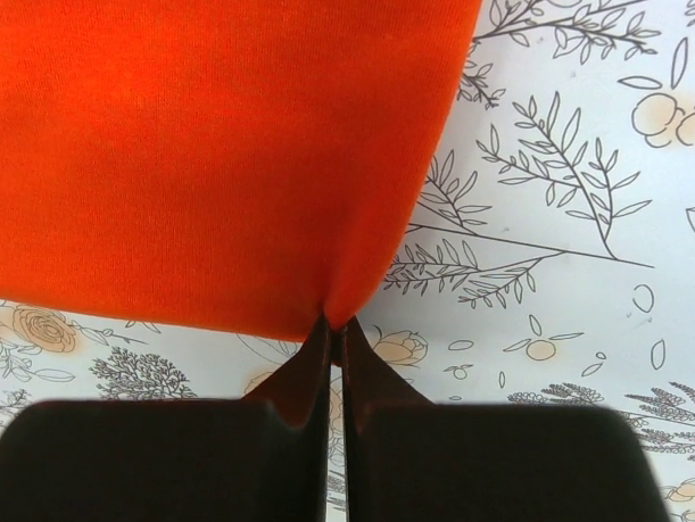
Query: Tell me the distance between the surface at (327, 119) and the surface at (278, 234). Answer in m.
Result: around 0.037 m
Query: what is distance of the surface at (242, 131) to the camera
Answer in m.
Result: around 0.115 m
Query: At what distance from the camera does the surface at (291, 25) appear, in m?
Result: around 0.099 m
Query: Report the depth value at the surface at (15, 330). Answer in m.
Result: around 0.183 m
